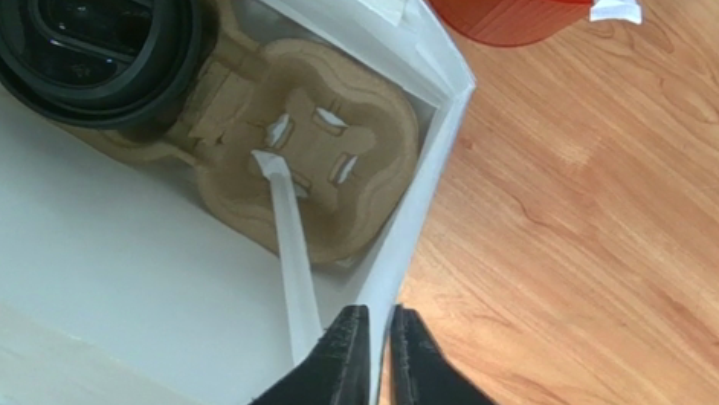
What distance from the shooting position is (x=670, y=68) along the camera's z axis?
391mm

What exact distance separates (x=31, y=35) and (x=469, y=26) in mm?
215

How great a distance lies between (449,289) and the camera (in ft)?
1.322

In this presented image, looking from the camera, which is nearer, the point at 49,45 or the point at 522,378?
the point at 49,45

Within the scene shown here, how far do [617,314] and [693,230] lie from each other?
70 millimetres

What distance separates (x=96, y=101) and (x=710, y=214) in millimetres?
352

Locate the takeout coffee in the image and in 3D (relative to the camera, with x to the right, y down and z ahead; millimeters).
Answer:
(87, 16), at (-100, -68, 250)

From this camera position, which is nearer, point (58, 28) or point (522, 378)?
point (58, 28)

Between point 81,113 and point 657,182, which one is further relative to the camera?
point 657,182

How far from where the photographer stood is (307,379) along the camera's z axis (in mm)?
97

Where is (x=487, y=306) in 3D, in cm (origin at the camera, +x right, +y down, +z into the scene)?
(8.0, 6.5, 40.4)

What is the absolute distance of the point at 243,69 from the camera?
27.3 cm

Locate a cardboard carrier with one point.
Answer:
(324,147)

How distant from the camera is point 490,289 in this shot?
40.3cm

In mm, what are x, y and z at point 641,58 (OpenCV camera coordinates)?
(168, -85, 390)

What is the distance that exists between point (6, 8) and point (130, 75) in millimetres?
49

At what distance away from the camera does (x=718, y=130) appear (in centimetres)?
39.5

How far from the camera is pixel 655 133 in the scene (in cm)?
39.5

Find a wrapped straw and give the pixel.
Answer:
[293, 254]

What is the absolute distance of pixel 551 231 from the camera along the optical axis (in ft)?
1.312
